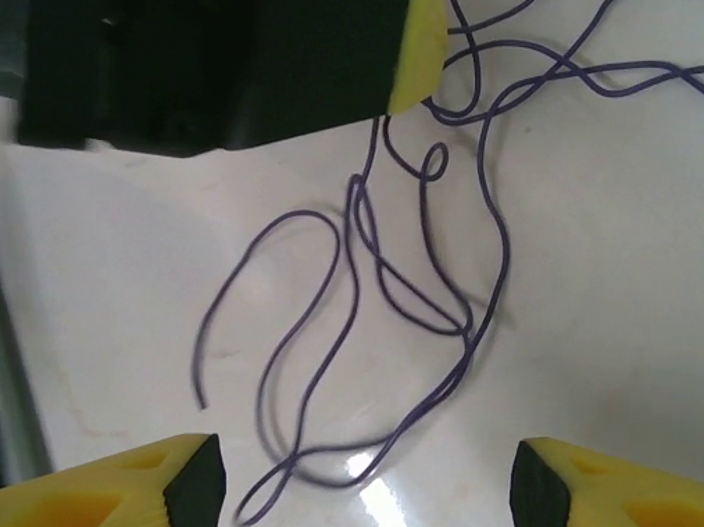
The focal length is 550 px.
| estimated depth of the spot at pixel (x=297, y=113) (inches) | 4.2 |
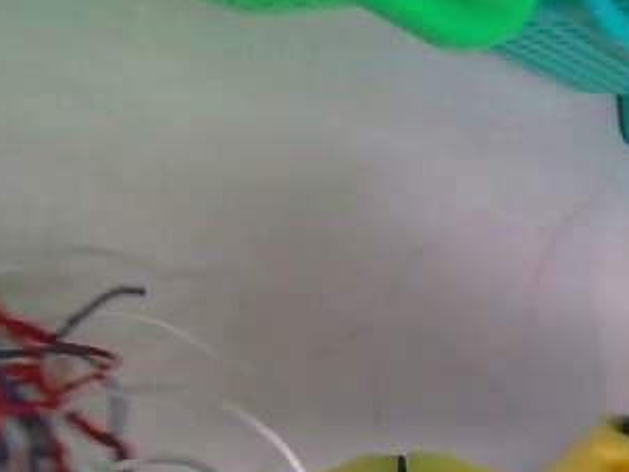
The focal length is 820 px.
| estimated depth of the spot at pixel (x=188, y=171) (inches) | 10.7 |
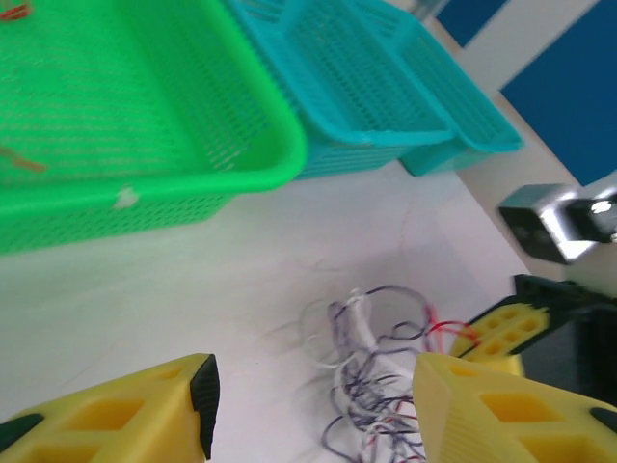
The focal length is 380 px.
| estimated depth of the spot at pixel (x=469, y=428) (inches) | 2.5 |
